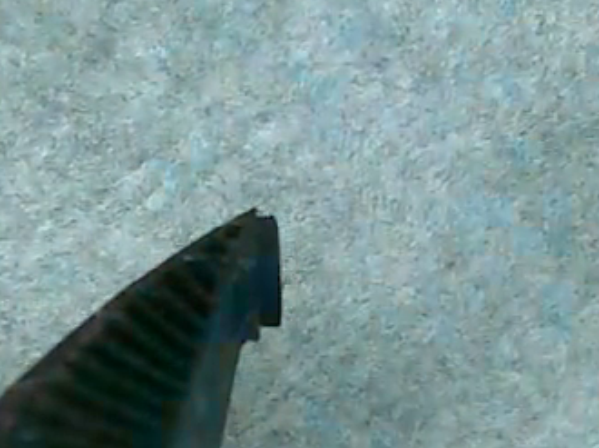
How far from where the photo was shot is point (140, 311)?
0.112 metres

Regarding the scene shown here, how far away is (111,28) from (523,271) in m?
0.141

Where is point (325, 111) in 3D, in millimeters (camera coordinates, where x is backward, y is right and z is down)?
(-220, 7, -30)

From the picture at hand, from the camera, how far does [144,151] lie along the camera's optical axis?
221mm

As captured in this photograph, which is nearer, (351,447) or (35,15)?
(35,15)

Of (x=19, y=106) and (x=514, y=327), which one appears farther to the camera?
(x=514, y=327)

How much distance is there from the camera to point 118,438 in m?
0.091

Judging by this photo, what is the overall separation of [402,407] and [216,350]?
172mm

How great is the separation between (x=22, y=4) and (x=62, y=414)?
0.134 meters

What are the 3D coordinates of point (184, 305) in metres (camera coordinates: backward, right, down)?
(-0.114, -0.016, 0.011)

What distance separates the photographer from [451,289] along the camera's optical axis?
252 millimetres

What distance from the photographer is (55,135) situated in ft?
0.706

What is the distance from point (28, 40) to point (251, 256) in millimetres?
107

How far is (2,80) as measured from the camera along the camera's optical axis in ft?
0.676

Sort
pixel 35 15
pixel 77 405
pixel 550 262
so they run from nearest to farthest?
1. pixel 77 405
2. pixel 35 15
3. pixel 550 262

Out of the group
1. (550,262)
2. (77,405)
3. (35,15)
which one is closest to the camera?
(77,405)

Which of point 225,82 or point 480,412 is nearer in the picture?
point 225,82

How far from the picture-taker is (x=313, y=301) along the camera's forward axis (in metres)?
0.250

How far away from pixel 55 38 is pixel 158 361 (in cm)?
12.6

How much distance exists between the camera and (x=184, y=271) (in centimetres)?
12.1

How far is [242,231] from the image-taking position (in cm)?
13.4

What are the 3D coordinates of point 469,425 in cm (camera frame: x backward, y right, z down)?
(-28.1, 5.6, 6.6)

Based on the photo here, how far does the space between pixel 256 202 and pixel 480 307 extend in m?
0.079
